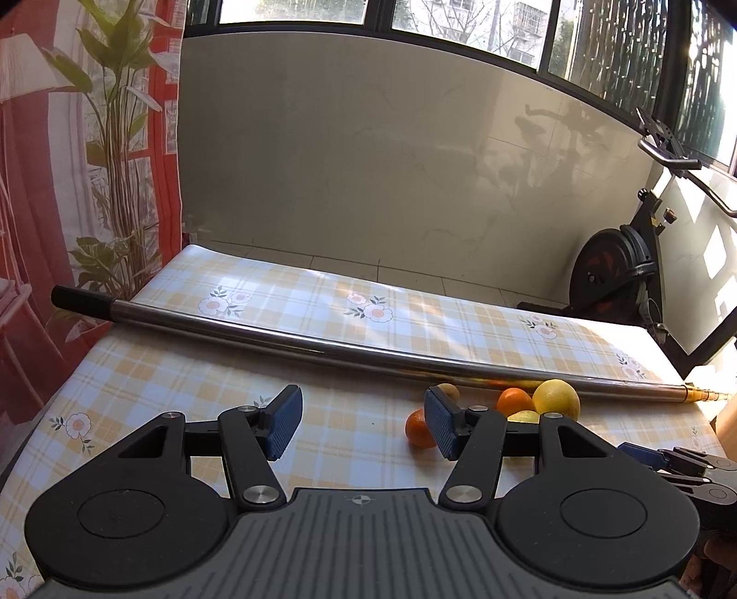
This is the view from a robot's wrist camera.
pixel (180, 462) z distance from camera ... 6.8 centimetres
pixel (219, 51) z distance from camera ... 102.5 centimetres
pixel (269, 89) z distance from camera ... 112.9 centimetres
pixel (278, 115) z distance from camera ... 119.5 centimetres
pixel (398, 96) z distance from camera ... 113.3 centimetres
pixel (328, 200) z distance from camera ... 139.5 centimetres
